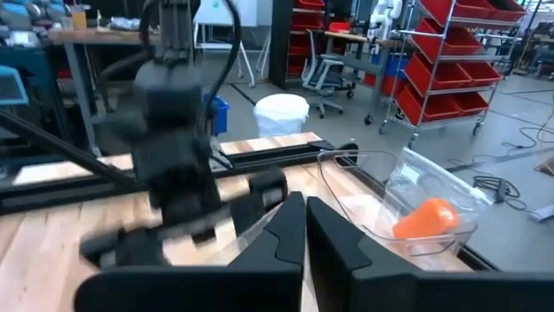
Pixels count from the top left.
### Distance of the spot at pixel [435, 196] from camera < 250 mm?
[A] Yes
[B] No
B

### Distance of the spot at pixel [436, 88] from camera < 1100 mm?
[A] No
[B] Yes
A

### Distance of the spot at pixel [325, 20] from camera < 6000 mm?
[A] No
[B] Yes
B

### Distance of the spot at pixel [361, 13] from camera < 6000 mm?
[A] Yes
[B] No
A

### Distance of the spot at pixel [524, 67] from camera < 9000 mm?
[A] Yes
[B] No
A

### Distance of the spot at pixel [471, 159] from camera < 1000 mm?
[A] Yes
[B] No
B

